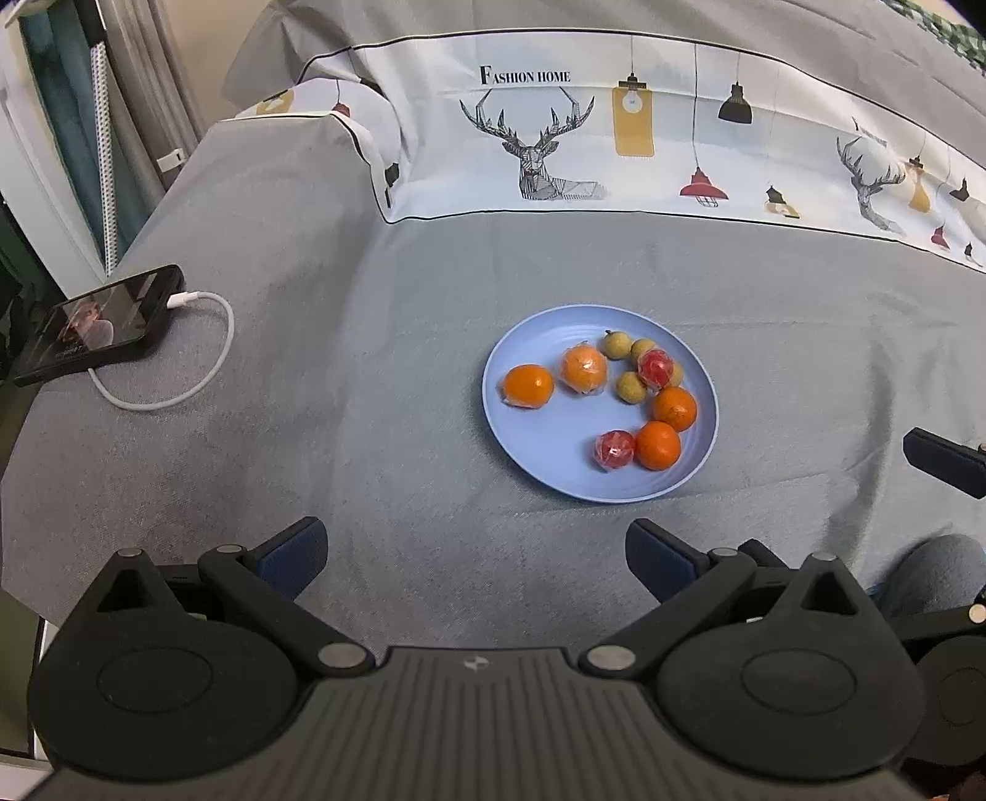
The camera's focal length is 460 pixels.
- Which of the blue plate located at <549, 440> or the red fruit located at <614, 446> would be the wrong answer to 'which is smaller in real life?'
Format: JSON
- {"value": "the blue plate"}
- Which half of the photo would you search to find the orange fruit located at <659, 446>, left or right? Format: JSON
- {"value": "right"}
- If this image were projected onto a see-through screen, is the orange fruit located at <659, 446> on the left or right for viewers on the projector's side? Format: JSON
- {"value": "right"}
